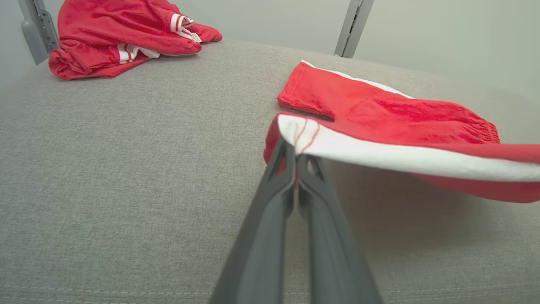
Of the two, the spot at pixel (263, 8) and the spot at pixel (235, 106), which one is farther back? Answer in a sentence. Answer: The spot at pixel (263, 8) is the farther one.
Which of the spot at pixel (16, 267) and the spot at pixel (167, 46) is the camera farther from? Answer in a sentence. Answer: The spot at pixel (167, 46) is deeper.
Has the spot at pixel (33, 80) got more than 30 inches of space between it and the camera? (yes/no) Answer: no
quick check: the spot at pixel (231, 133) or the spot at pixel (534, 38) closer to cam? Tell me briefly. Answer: The spot at pixel (231, 133), by the look of it.
